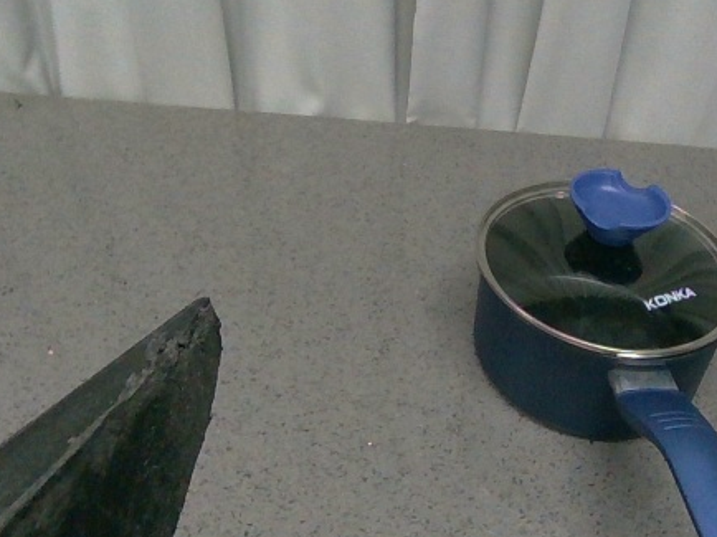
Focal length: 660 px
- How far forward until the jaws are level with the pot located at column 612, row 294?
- 0.235m
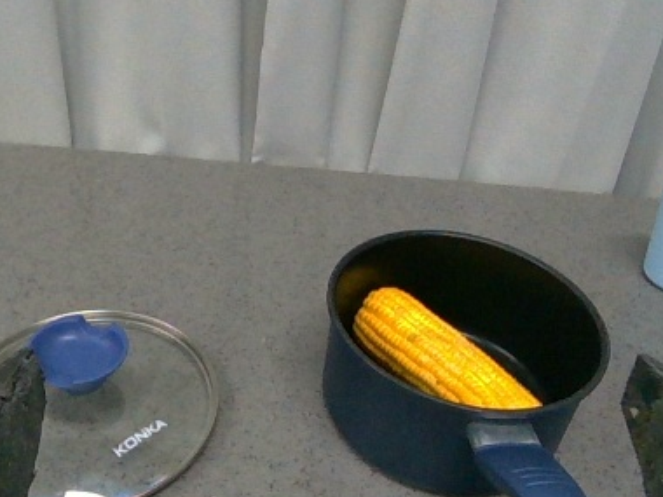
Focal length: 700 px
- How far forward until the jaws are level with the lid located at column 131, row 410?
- 0.258m
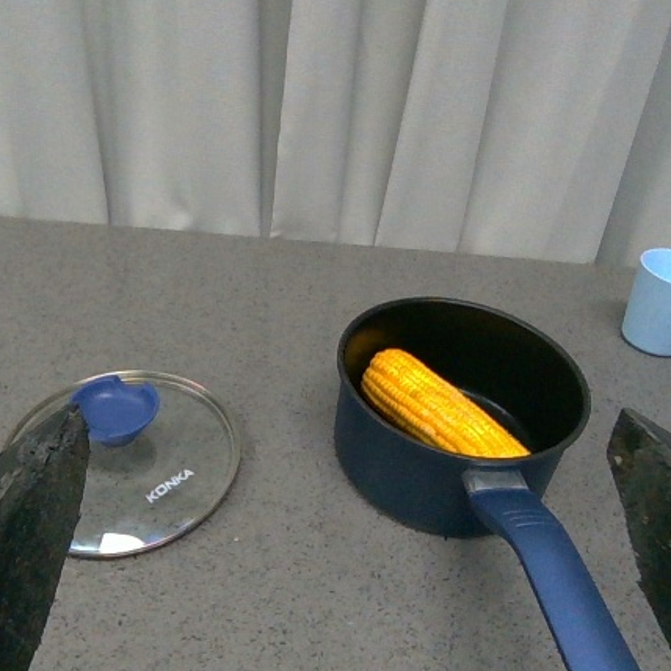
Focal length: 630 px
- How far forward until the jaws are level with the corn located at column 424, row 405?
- 0.267m
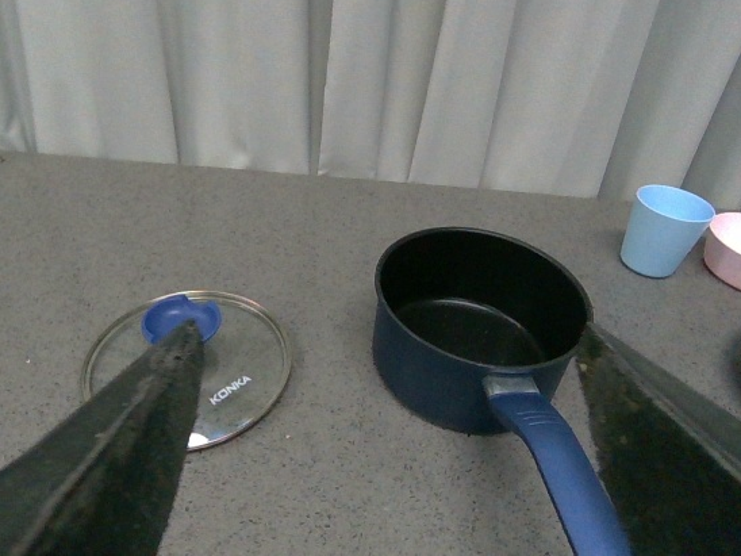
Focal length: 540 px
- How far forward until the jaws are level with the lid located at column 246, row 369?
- 0.255m
